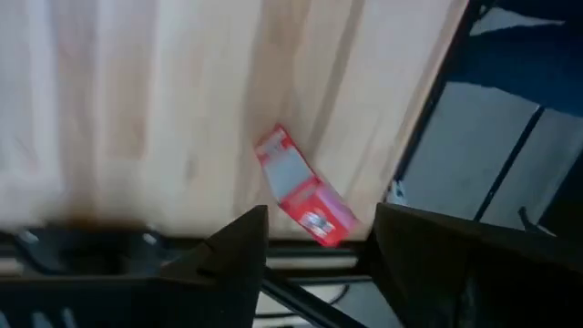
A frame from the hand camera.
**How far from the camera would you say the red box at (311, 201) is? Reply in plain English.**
Measured from the camera, the red box at (311, 201) is 9.5 in away.

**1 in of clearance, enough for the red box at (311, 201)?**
no

